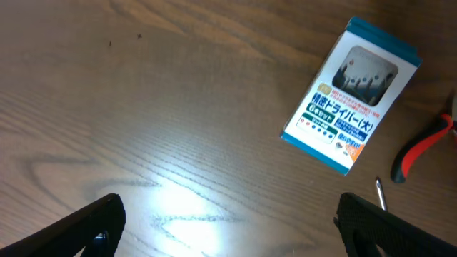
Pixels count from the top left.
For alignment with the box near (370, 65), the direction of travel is right.
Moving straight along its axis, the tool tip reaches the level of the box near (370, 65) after 15.9 cm.
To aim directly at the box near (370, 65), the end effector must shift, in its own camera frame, up.
